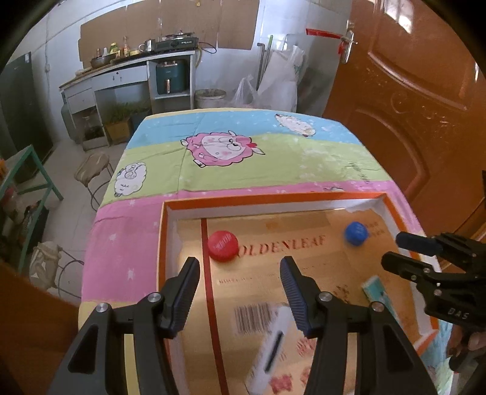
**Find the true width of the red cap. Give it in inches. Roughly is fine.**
1 inch

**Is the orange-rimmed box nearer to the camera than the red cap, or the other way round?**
the orange-rimmed box

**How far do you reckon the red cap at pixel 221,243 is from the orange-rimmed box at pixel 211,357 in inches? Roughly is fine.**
4 inches

